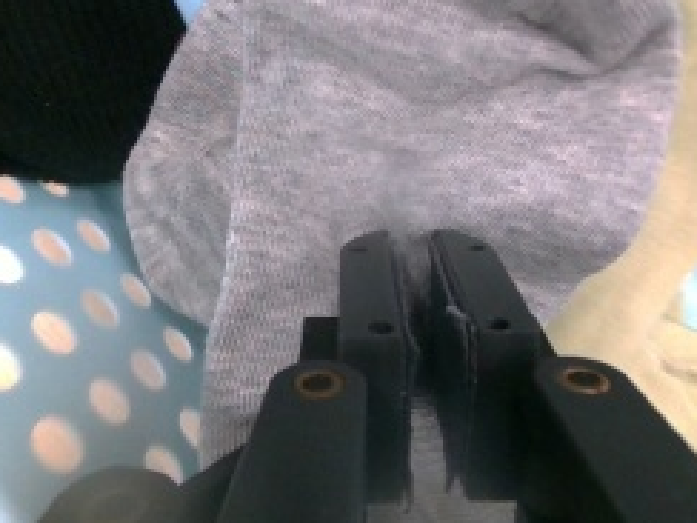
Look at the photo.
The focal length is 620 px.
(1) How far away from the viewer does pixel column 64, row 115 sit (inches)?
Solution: 5.0
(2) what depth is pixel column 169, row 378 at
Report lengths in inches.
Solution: 4.4
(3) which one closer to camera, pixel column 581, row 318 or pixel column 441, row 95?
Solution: pixel column 441, row 95
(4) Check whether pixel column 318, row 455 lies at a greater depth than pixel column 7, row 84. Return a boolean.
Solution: false
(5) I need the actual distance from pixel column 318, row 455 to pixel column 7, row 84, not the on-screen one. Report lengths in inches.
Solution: 4.0
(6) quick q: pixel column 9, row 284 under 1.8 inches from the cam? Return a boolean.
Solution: false
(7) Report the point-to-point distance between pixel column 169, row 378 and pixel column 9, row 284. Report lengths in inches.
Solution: 1.2
